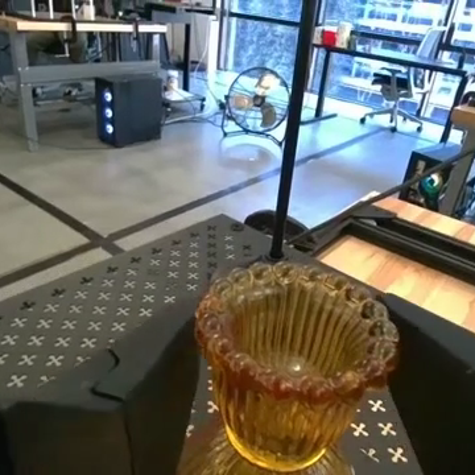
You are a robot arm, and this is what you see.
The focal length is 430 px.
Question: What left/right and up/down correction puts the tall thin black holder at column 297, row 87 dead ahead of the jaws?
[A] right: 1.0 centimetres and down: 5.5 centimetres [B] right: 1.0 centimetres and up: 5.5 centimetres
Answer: B

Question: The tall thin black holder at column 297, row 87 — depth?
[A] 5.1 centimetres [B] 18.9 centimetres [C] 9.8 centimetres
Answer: B

